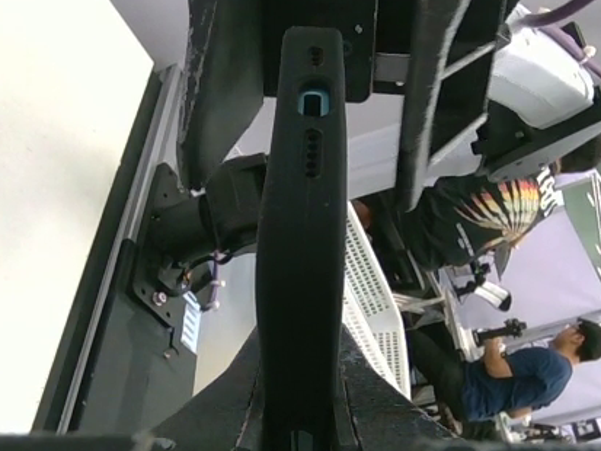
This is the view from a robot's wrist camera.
Could you estimate how far the spot at <430, 367> is from the camera in cm? Answer in JSON. -> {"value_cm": 306.7}
I'd like to know the distance between the spot at <50, 98> and the spot at <159, 195>. Answer in cm. Answer in JSON. -> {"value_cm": 15.0}
How far is the spot at <335, 104> from me, looking through this camera in cm? Answer in JSON. -> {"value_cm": 9.8}
I'd like the distance from the camera to the spot at <395, 61>. Answer in cm. Answer in JSON. -> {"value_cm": 20.4}
What's the depth to the spot at <555, 421> in cm? Answer in JSON. -> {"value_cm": 412.7}
What's the range from the camera to the spot at <163, 80> in cm? Answer in JSON. -> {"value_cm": 78.6}
